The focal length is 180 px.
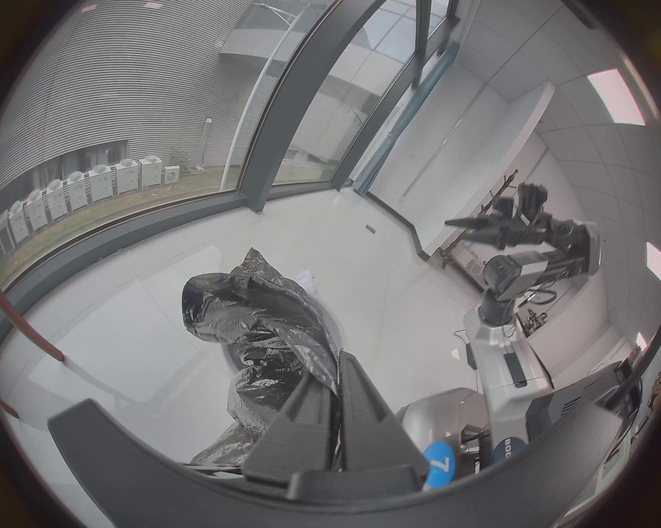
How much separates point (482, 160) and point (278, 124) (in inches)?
102.74

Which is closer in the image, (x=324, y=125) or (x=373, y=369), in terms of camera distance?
(x=373, y=369)

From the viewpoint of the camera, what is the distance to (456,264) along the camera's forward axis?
2722 millimetres

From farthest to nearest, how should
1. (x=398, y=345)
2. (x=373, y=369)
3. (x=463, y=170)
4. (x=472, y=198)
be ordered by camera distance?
(x=463, y=170)
(x=472, y=198)
(x=398, y=345)
(x=373, y=369)

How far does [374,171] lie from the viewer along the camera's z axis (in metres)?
2.51

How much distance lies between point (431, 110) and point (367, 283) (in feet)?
9.54

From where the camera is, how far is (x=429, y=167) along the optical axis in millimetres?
2358

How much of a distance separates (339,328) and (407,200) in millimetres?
2731

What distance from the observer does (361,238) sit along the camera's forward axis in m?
1.41

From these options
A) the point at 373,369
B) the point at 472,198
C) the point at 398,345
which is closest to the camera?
the point at 373,369

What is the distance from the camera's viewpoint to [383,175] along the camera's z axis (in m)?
2.67

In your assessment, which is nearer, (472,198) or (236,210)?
(236,210)

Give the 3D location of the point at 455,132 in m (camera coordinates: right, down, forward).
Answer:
(1.881, -1.980, 1.946)

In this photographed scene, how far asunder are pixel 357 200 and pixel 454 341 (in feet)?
6.36

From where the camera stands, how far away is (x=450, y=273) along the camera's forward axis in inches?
92.95

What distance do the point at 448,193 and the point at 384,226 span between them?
48.47 inches

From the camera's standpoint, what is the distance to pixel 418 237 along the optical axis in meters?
2.34

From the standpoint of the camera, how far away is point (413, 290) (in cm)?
122.3

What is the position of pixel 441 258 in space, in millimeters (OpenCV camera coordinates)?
(1827, -95, 2660)

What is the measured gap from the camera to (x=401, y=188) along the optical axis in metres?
2.67

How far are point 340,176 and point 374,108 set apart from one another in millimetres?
895

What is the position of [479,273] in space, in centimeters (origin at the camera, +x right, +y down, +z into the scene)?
(266.1, 16.2, 262.9)

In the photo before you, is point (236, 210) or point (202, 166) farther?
point (236, 210)
